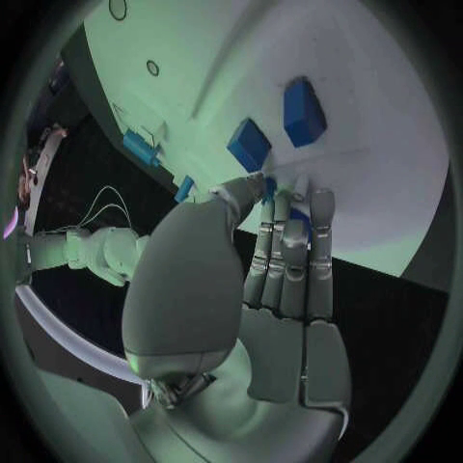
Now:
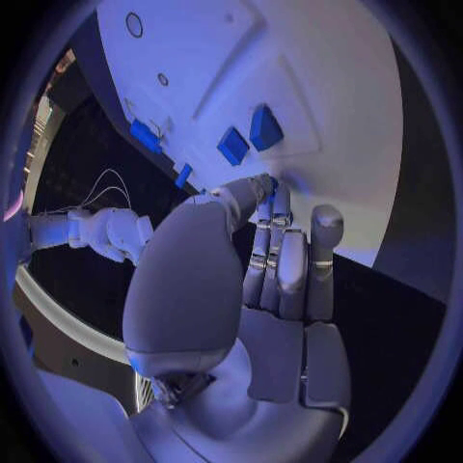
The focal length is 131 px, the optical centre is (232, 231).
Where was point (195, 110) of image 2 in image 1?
[195, 103]
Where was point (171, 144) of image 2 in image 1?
[168, 154]
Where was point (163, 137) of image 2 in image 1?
[159, 147]
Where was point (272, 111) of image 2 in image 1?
[314, 88]
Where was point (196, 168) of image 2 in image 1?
[198, 179]
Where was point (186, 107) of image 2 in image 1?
[184, 101]
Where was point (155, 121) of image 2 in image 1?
[148, 127]
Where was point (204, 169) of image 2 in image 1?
[207, 180]
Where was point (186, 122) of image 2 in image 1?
[185, 122]
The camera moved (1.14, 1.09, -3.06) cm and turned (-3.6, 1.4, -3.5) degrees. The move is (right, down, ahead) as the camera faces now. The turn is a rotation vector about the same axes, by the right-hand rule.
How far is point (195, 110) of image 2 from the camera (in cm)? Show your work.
Same point in image 1: (195, 103)
Lens distortion: too large to triangulate
Estimated depth: about 9.9 cm
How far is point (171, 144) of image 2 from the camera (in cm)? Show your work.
Same point in image 1: (168, 154)
Lens distortion: too large to triangulate
Estimated depth: about 20.9 cm
